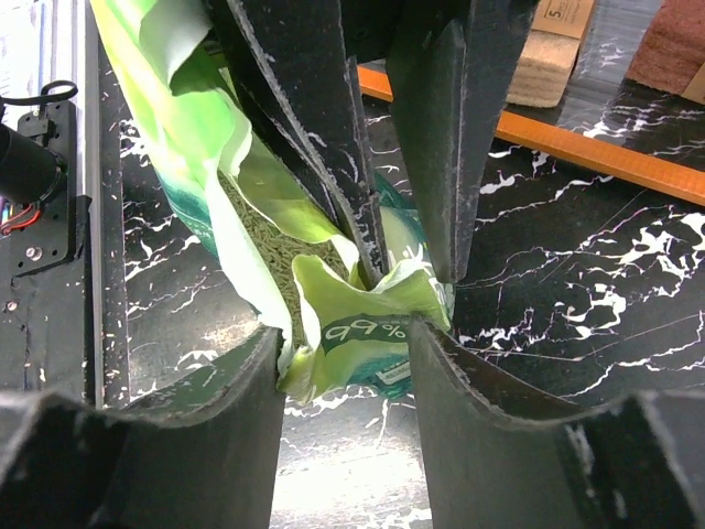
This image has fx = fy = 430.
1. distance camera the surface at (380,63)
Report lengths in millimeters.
Around 392 mm.
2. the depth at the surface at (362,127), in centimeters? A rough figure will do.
Around 10 cm.
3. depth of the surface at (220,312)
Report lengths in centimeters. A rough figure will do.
It's roughly 37 cm from the lens.
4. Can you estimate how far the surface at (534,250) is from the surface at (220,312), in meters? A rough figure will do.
My estimate is 0.26 m.
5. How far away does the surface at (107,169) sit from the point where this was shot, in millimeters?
Approximately 450 mm.
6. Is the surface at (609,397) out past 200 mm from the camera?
Yes.
